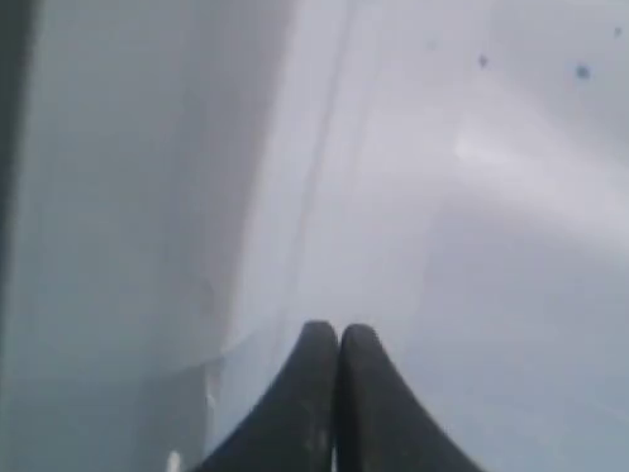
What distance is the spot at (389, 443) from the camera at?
Roughly 7.8 centimetres.
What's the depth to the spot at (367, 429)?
Roughly 8.3 centimetres.
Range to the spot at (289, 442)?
Roughly 7.8 centimetres.
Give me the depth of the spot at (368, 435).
Roughly 8.1 centimetres.
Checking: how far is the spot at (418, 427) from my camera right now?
Roughly 8.3 centimetres.
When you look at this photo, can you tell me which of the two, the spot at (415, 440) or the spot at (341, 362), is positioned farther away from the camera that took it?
The spot at (341, 362).
